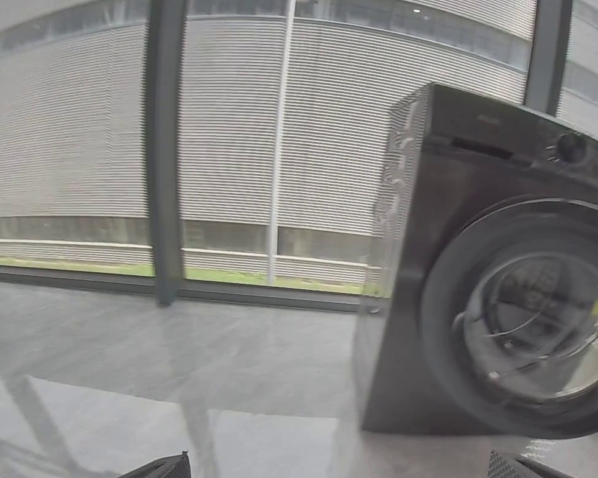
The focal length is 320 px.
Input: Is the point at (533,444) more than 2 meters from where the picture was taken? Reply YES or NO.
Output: NO
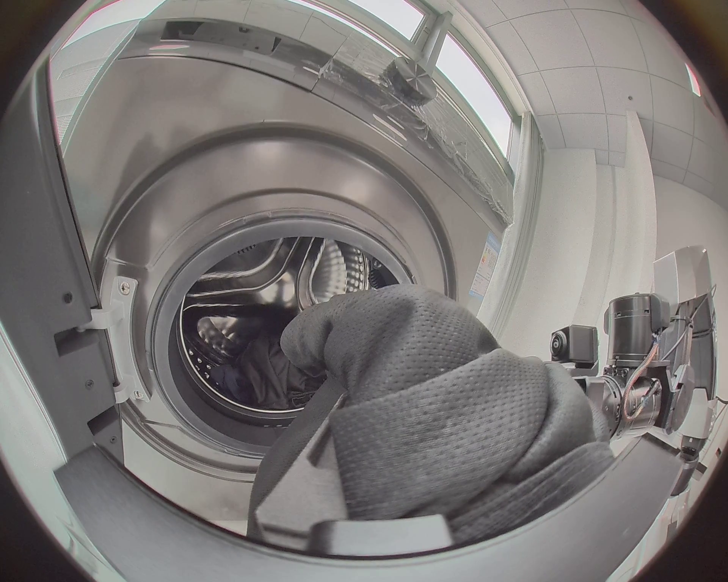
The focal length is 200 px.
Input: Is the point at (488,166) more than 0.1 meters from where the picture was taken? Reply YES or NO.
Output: YES
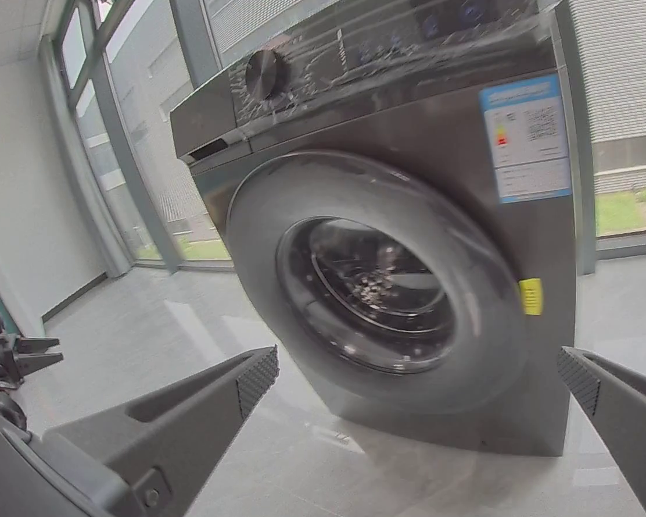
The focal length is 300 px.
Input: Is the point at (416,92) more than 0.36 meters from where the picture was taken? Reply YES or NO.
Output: NO
